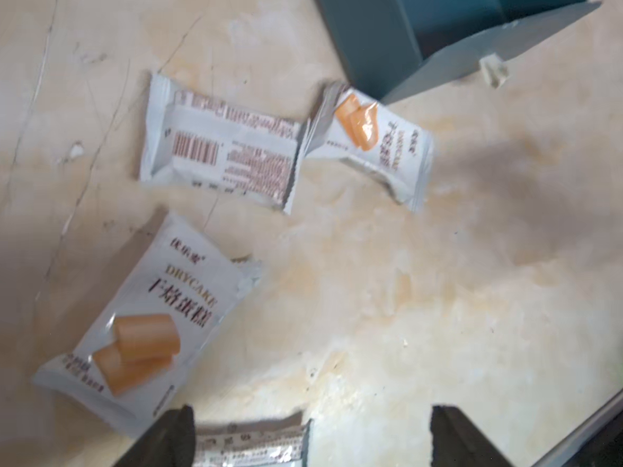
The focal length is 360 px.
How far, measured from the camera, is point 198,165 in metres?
0.171

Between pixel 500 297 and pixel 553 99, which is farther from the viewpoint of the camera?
pixel 553 99

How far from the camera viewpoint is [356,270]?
217mm

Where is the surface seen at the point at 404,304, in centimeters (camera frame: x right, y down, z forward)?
(5.9, 4.2, 22.7)

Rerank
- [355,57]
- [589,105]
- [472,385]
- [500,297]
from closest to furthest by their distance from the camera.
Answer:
[355,57] → [472,385] → [500,297] → [589,105]

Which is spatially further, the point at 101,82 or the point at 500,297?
the point at 500,297

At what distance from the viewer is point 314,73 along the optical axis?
0.225 meters

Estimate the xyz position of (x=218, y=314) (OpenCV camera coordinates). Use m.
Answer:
(-0.043, 0.035, 0.166)

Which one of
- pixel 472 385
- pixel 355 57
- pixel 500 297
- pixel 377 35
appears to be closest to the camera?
pixel 377 35

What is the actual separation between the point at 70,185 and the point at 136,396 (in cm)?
9.3

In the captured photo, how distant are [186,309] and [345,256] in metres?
0.096

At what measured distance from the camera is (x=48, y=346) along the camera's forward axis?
15.1cm

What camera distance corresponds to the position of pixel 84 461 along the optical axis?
0.151 metres

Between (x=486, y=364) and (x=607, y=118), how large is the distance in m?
0.287

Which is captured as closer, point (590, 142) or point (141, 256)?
point (141, 256)

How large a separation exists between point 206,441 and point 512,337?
0.712 feet

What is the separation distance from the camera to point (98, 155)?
168 millimetres

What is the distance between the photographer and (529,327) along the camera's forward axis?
27.0 cm

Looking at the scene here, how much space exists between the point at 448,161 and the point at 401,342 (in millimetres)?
127

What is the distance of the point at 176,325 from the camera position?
0.518 feet

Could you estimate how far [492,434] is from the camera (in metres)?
0.241

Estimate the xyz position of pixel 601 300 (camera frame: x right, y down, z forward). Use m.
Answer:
(0.250, 0.054, 0.311)
